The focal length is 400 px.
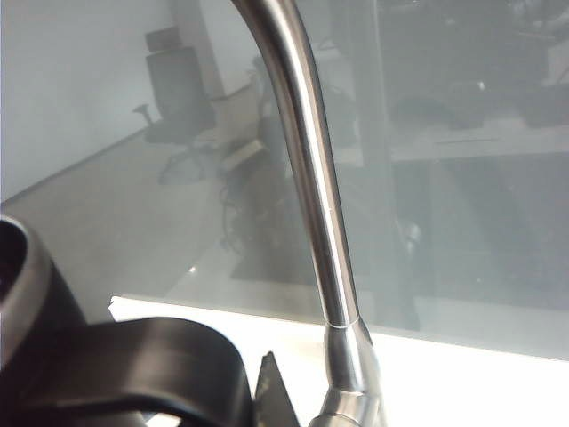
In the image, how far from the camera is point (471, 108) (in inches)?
9.85

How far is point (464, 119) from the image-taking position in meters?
0.255

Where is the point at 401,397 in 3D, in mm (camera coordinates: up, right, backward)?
(-165, 100, -363)

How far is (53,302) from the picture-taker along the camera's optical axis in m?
0.072

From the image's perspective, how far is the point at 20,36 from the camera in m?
0.328

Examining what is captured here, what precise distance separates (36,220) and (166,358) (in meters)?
0.480

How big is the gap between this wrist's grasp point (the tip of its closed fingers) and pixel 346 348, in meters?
0.203

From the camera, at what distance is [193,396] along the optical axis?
0.061m

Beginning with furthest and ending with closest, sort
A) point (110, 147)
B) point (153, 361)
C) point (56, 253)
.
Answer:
point (56, 253) → point (110, 147) → point (153, 361)

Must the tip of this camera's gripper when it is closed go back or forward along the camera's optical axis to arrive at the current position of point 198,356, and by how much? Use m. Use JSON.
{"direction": "back", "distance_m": 0.029}

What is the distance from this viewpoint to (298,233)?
13.58 inches

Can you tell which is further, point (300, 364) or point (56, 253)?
point (56, 253)

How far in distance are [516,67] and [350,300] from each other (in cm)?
17.3

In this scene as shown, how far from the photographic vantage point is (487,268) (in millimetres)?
300

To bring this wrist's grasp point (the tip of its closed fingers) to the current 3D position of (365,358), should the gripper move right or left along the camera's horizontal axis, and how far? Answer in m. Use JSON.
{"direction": "right", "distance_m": 0.064}

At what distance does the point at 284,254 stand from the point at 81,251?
25.5cm

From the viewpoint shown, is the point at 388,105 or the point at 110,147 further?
the point at 110,147

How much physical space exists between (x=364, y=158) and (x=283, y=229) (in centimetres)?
9.9

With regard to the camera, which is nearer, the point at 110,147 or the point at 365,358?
the point at 365,358

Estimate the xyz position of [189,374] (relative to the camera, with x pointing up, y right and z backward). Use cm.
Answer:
(-2.5, -1.5, -6.3)

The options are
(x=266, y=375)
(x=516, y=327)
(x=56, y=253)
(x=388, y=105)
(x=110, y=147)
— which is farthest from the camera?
(x=56, y=253)

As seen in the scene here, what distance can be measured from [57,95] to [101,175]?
0.079 metres

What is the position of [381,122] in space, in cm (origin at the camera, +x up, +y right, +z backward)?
(6.1, 6.2, -27.3)

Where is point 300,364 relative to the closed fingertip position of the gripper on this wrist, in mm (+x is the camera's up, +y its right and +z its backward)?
(-109, 19, -295)

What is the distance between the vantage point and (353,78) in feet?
0.868

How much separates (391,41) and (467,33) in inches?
1.65

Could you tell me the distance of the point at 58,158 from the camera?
39.5 cm
